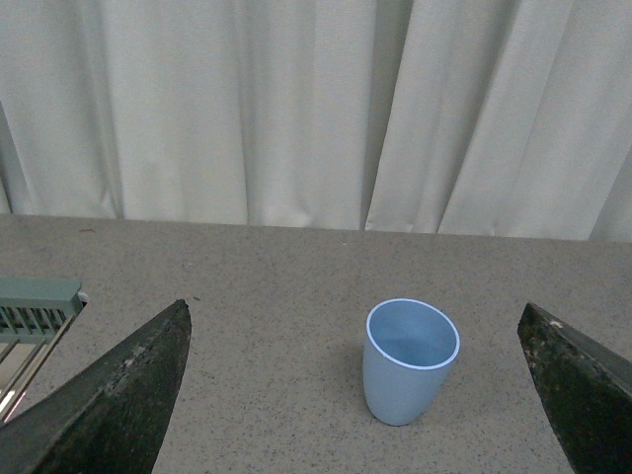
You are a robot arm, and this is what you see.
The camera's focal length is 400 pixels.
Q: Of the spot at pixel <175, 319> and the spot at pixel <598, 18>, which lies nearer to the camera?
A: The spot at pixel <175, 319>
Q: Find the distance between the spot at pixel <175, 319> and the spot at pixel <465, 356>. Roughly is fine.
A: ~17 in
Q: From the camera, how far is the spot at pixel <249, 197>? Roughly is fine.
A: ~25 in
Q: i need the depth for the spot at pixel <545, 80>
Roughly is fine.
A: ~21 in
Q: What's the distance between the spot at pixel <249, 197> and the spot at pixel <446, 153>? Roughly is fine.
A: ~13 in
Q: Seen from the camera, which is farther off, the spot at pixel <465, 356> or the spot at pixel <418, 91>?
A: The spot at pixel <418, 91>
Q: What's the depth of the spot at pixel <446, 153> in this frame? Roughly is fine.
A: ~24 in
